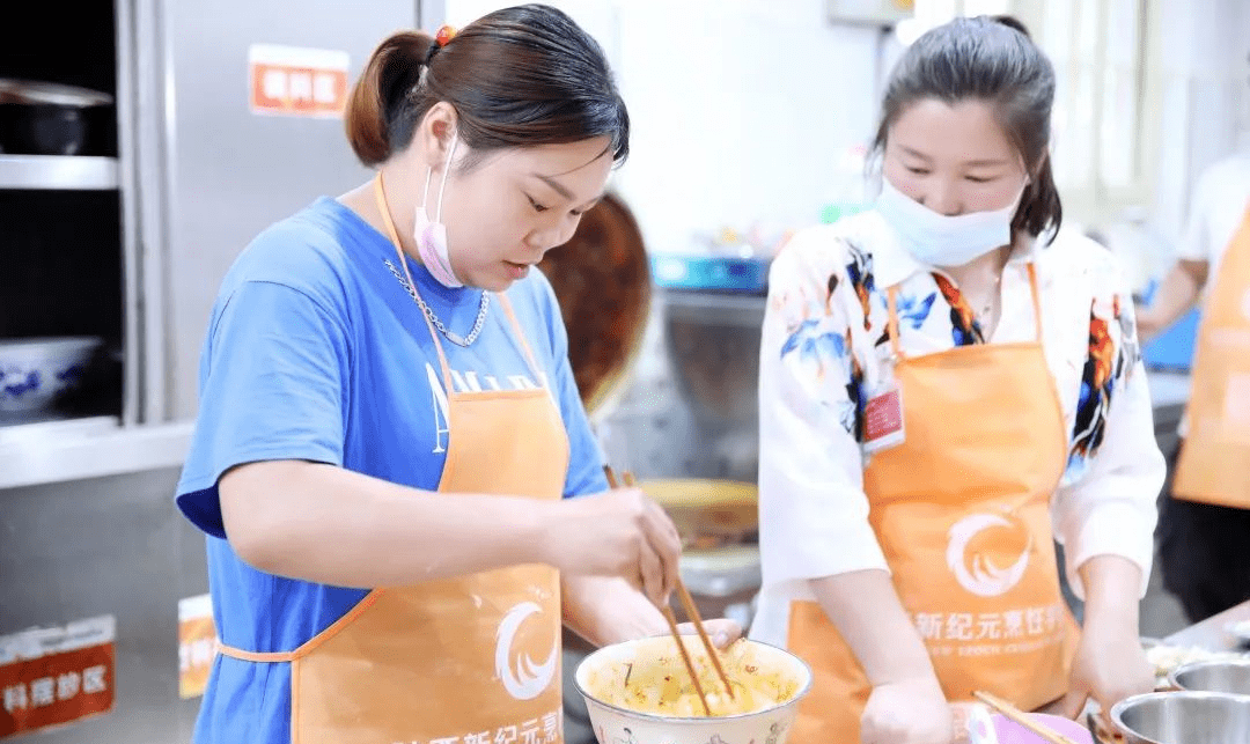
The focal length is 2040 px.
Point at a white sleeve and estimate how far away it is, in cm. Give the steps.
Location: (809, 427)
Endpoints: (801, 236), (816, 576)
Span in pixels = √((816 − 801)² + (576 − 236)²) = 340 px
Real span ≈ 31.9 cm
Distance = focal length × real span ÷ span in pixels = 2040 × 31.9 ÷ 340 = 191.4 cm
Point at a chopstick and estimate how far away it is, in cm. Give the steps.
Location: (669, 616)
Endpoints: (609, 465), (708, 715)
Span in pixels = √((708 − 609)² + (715 − 465)²) = 269 px
Real span ≈ 20.9 cm
Distance = focal length × real span ÷ span in pixels = 2040 × 20.9 ÷ 269 = 158.5 cm
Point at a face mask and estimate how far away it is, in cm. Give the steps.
Location: (435, 229)
Endpoints: (439, 282), (453, 135)
Span in pixels = √((453 − 439)² + (282 − 135)²) = 148 px
Real span ≈ 12.0 cm
Distance = focal length × real span ÷ span in pixels = 2040 × 12.0 ÷ 148 = 165.4 cm
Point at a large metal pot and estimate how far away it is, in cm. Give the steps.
Location: (602, 299)
Endpoints: (602, 417), (604, 197)
Span in pixels = √((604 − 602)² + (417 − 197)²) = 220 px
Real span ≈ 34.3 cm
Distance = focal length × real span ÷ span in pixels = 2040 × 34.3 ÷ 220 = 318.1 cm
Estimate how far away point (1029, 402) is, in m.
1.962
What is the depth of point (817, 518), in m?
1.881
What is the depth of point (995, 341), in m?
1.984
